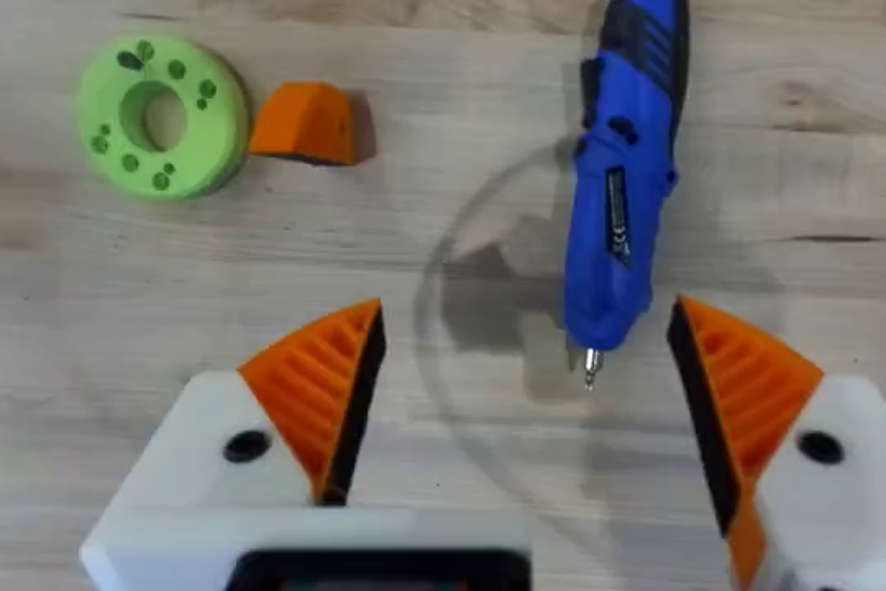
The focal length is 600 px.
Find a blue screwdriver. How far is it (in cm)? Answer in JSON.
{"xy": [634, 76], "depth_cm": 29.7}
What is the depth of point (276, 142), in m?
0.258
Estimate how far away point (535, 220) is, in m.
0.346
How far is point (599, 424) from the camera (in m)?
0.361
